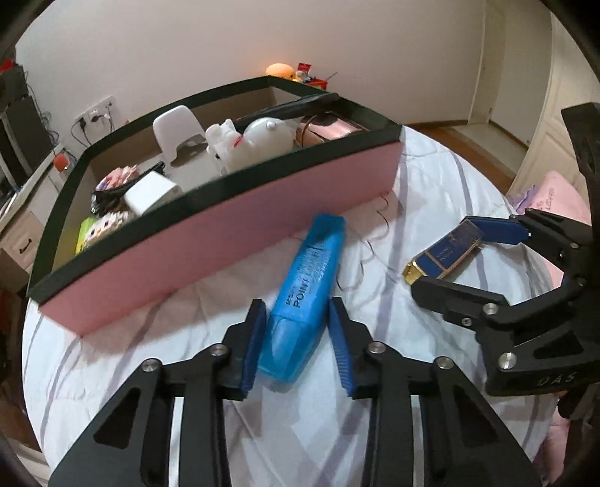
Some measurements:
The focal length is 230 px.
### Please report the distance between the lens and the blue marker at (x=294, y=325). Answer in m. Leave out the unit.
0.10

